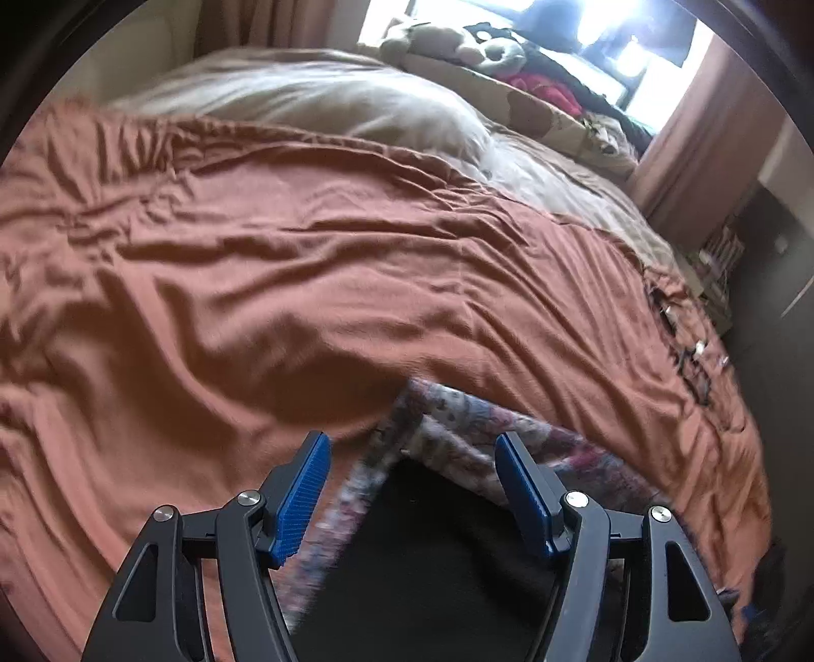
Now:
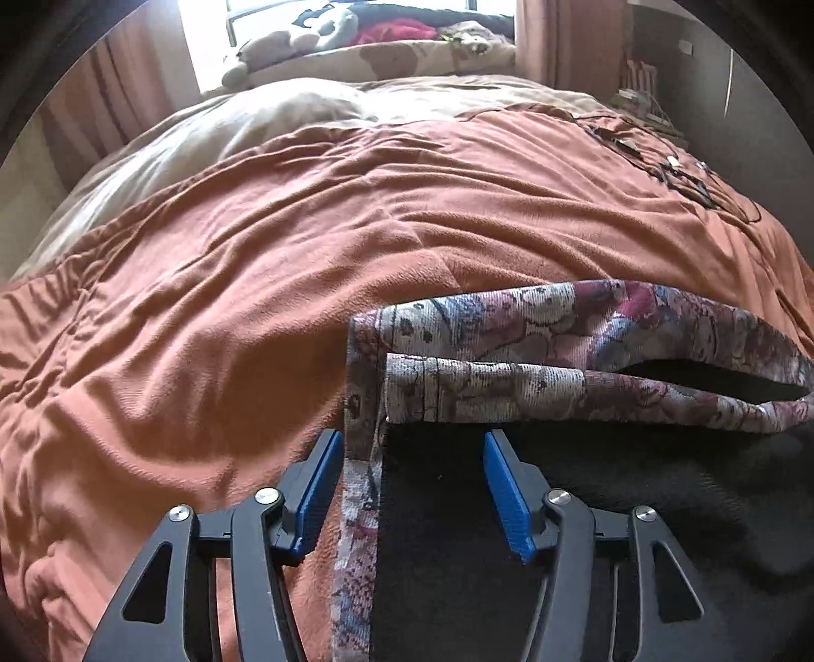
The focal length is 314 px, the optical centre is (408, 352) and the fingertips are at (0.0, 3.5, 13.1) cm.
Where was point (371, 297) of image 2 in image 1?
[426, 366]
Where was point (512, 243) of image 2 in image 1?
[532, 372]
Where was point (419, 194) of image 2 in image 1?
[491, 287]
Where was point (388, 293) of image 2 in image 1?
[438, 369]
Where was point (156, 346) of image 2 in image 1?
[242, 294]
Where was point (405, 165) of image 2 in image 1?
[493, 250]
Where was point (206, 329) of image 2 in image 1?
[298, 315]
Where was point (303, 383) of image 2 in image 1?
[354, 397]
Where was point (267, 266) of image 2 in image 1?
[359, 284]
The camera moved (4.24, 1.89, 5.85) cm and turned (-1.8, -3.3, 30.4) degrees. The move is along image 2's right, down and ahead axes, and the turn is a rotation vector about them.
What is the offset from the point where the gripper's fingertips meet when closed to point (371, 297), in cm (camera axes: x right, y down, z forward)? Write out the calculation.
Match in image 1: (426, 366)
Lens distortion: small
Corrected for the turn = (426, 366) rotated by (1.8, 3.3, -30.4) degrees = (445, 341)
Shift in x = 445 − 371 = 74 px
Pixels from centre = 445 − 408 = 37 px
Depth = (focal length × move right − pixels from centre × move ahead) ÷ shift = (314 × 4.24 − 37 × 5.85) ÷ 74 = (1331.36 − 216.45) ÷ 74 = 1114.91 ÷ 74 = 15.1 cm
Right of the camera = (x − centre x) × depth ÷ focal length = (371 − 408) × 15.1 ÷ 314 = -1.8 cm
Down from the camera = (y − centre y) × depth ÷ focal length = (297 − 352) × 15.1 ÷ 314 = -2.6 cm
From the fingertips = (right, down, depth) − fingertips = (-1.8, -2.6, 15.1) − (0.0, 3.5, 13.1) = (-1.8, -6.1, 2.0) cm
Is that point where the fingertips would close? no
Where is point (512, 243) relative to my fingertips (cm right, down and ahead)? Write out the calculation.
Match in image 1: (532, 372)
Lens distortion: too large to triangulate
Depth ≈ 17.2 cm
Right of the camera ≈ 6.2 cm
Down from the camera ≈ -6.6 cm
From the fingertips = (right, down, depth) − fingertips = (6.2, -6.6, 17.2) − (0.0, 3.5, 13.1) = (6.2, -10.1, 4.1) cm
Is that point where the fingertips would close? no
